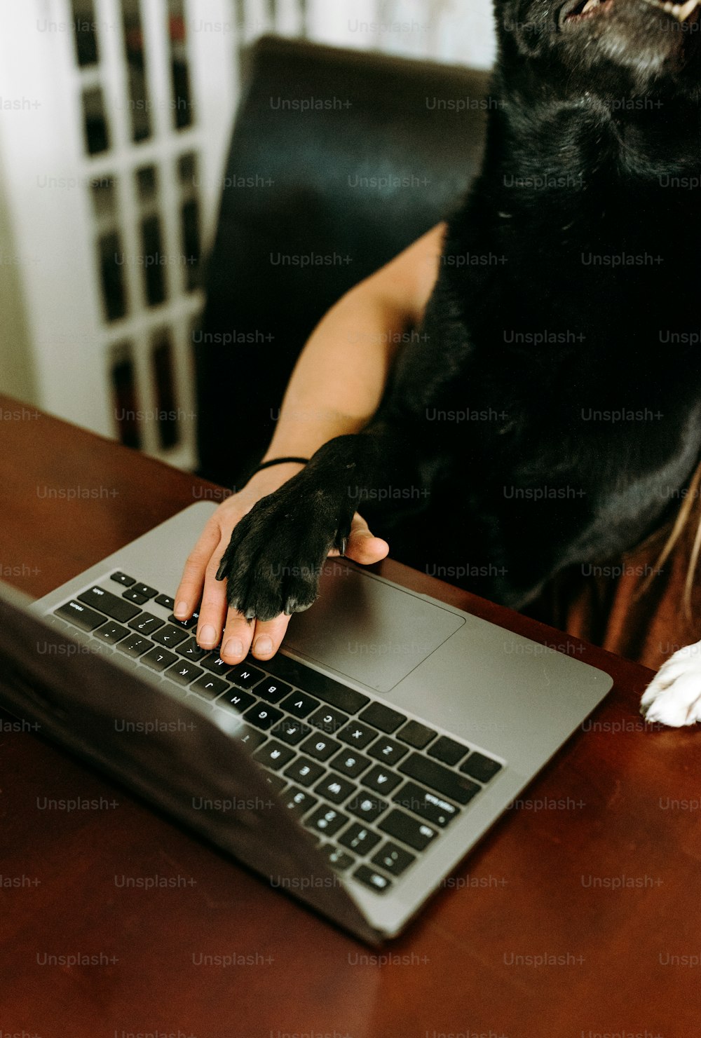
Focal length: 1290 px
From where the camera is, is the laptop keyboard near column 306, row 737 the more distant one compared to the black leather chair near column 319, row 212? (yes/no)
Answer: no
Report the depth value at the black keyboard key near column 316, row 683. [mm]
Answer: 711 mm
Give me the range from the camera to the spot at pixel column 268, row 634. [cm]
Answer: 73.9 cm
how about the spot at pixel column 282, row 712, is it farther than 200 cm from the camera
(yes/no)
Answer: no
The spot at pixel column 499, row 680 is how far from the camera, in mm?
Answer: 721 mm
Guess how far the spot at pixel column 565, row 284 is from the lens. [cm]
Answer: 93.4 cm
